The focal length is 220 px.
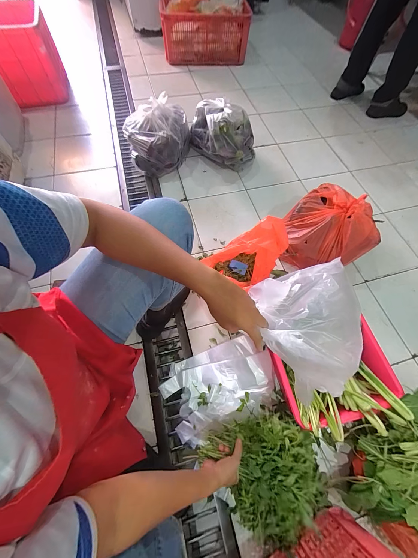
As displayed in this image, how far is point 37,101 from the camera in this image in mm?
1290

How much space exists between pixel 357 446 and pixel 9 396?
787mm

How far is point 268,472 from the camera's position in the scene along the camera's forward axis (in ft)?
1.541

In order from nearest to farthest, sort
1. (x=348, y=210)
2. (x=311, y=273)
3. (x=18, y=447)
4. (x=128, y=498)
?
(x=18, y=447), (x=128, y=498), (x=311, y=273), (x=348, y=210)

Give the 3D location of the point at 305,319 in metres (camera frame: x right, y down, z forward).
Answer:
(0.168, 0.071, 0.377)

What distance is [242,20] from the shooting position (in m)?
1.634

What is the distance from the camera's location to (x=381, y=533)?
56.4cm

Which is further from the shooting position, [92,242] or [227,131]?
[227,131]

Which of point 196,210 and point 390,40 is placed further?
point 390,40

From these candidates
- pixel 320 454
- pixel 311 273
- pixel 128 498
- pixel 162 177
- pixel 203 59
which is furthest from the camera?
pixel 203 59

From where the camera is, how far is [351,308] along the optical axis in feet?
1.333

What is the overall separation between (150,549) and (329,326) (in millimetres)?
468

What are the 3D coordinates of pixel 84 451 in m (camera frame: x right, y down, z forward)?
(-0.215, 0.296, 0.372)

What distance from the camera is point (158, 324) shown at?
699mm

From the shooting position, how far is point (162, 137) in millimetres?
968

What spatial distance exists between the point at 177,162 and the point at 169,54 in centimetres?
134.2

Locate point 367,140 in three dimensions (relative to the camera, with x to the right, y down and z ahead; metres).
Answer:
(0.951, -0.827, 1.293)

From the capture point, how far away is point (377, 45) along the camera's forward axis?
1.445 metres

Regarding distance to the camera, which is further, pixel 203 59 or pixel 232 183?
pixel 203 59

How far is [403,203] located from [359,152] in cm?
42.3

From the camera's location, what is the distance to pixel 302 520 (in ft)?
1.408

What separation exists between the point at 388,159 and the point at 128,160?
1.477 meters

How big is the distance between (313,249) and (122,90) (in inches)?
67.90
